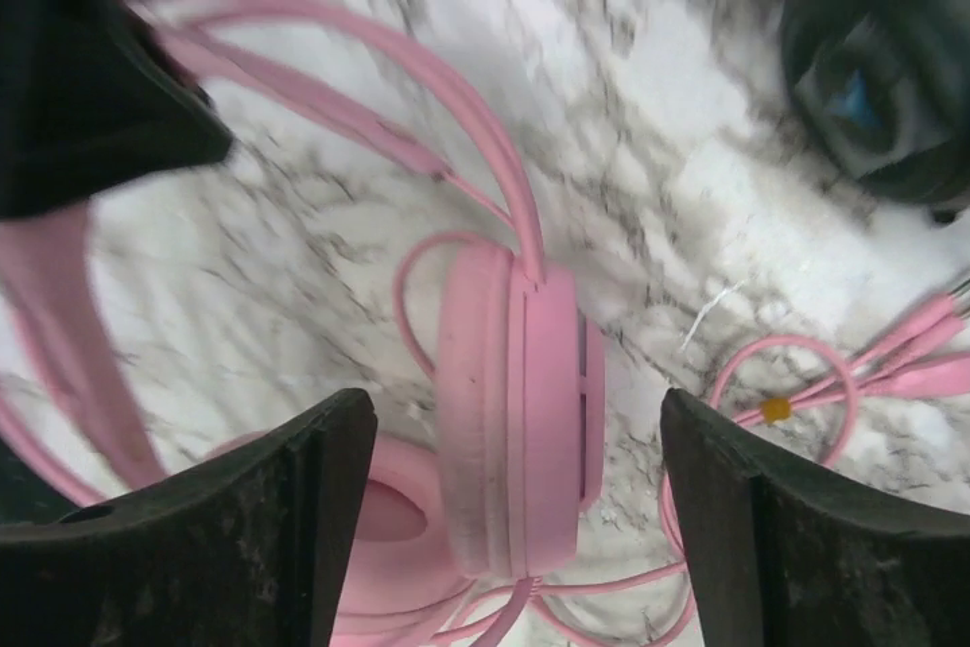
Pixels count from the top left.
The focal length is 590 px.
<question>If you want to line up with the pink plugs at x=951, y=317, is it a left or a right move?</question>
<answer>right</answer>
